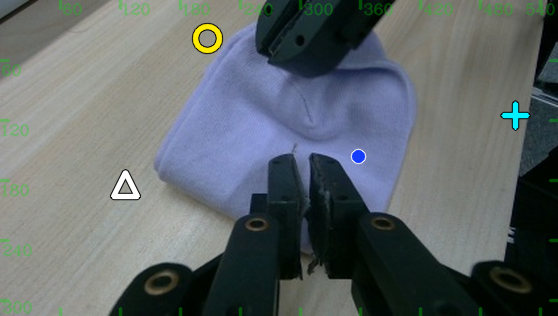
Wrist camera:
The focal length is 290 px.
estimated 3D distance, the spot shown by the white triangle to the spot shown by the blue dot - 0.094 m
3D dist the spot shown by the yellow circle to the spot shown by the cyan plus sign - 0.174 m
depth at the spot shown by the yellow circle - 0.159 m
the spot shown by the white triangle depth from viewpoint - 0.118 m
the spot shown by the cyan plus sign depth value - 0.153 m
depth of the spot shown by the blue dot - 0.102 m
